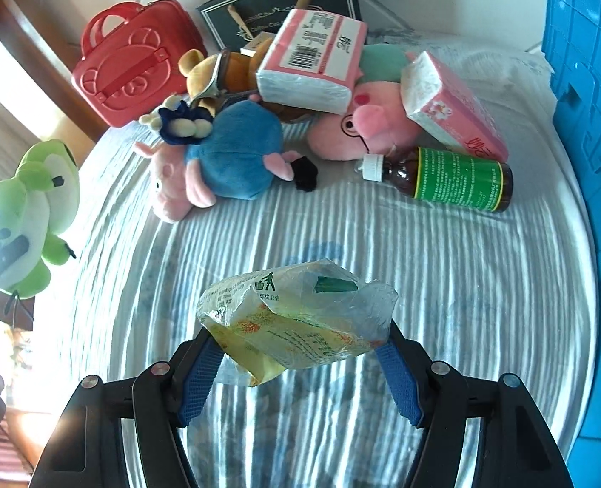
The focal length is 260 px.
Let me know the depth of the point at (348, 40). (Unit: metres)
Estimated at 0.200 meters.

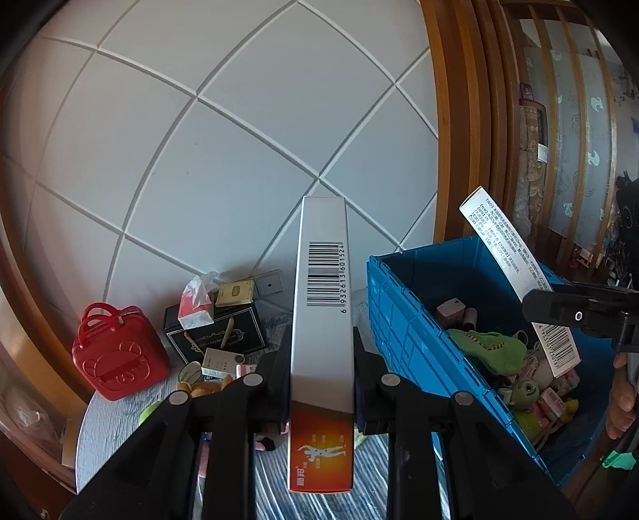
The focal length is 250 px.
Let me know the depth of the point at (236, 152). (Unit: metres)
Estimated at 0.567 meters.

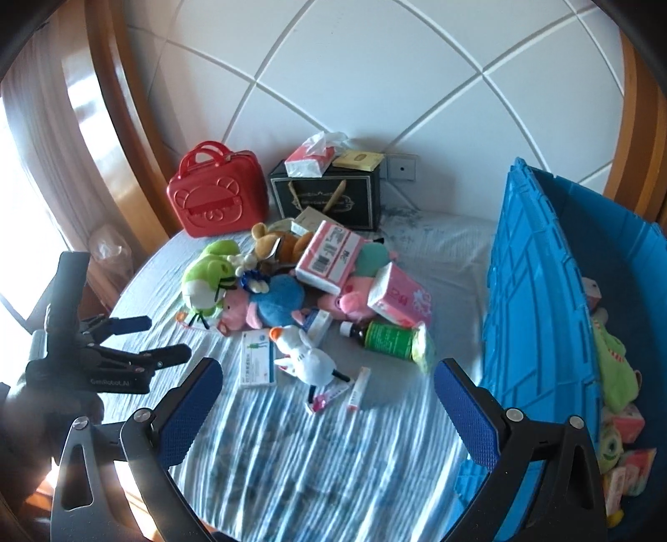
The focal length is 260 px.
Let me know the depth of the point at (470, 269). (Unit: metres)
Estimated at 0.558 meters.

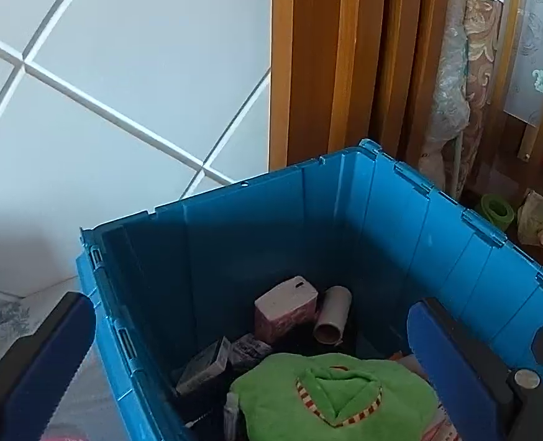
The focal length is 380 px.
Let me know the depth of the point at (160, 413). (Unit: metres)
Estimated at 0.236 meters.

